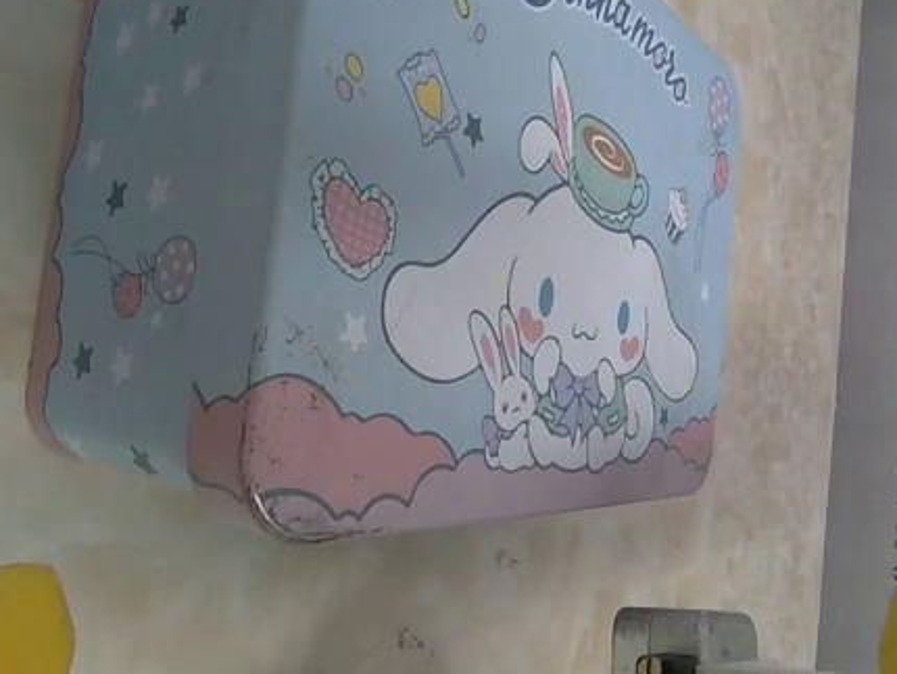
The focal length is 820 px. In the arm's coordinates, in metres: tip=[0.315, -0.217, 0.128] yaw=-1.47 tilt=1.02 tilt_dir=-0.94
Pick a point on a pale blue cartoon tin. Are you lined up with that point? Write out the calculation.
Pale blue cartoon tin: at (401, 161)
Spot straight below the gripper: (211, 540)
Gap right in the image: about 0.027 m
Gap up in the image: about 0.059 m
Image right, in the arm's axes = (cos(yaw), sin(yaw)) = (cos(-1.47), sin(-1.47)) = (0.101, -0.995)
Image up, in the arm's axes = (-sin(yaw), cos(yaw)) = (0.995, 0.101)
Move = gap right * image right + gap up * image up = 0.027 * (0.101, -0.995) + 0.059 * (0.995, 0.101) = (0.061, -0.021) m
Target = tip + move = (0.315, -0.217) + (0.061, -0.021) = (0.376, -0.238) m
Distance to move = sqrt(0.061^2 + (-0.021)^2) = 0.065 m
Lined up (within 0.02 m)? 0.065 >= 0.02, so no
